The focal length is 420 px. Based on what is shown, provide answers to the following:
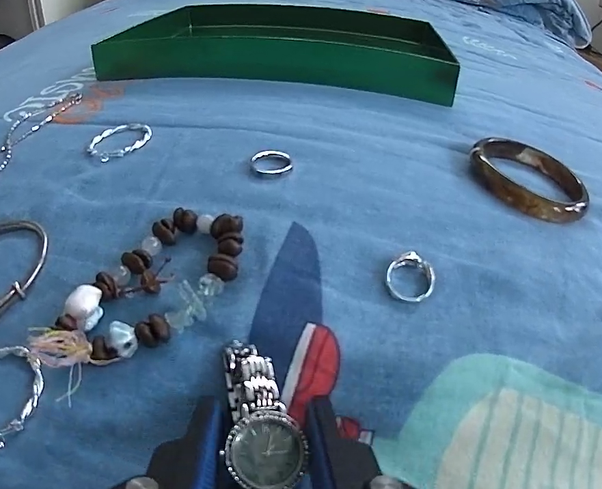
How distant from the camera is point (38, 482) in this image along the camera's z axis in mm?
90

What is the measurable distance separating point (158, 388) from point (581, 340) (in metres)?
0.154

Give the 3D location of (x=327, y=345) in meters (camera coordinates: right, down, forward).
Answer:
(0.009, 0.032, 0.129)

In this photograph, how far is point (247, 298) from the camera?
141 mm

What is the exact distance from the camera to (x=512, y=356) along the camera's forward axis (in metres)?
0.128

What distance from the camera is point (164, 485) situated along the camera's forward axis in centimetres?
7.0

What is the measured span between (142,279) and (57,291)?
0.130 ft

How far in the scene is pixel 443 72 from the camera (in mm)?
277

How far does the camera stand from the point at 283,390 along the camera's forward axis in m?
0.117

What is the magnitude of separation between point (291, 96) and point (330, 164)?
0.097 metres

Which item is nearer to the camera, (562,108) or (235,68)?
(235,68)

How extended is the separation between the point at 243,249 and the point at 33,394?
0.306 ft

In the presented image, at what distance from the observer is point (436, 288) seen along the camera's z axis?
0.150 meters

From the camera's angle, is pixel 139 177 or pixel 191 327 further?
pixel 139 177

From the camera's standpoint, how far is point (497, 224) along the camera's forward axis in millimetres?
182

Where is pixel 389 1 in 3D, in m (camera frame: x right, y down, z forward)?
(0.204, -0.542, 0.803)

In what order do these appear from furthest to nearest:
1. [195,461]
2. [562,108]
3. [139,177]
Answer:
[562,108] > [139,177] > [195,461]

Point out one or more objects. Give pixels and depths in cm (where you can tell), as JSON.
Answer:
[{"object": "bead bracelet", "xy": [161, 231]}, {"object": "dark bangle", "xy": [537, 210]}, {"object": "silver watch", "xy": [268, 453], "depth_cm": 9.9}, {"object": "green tray", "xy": [270, 67], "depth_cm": 29.8}]
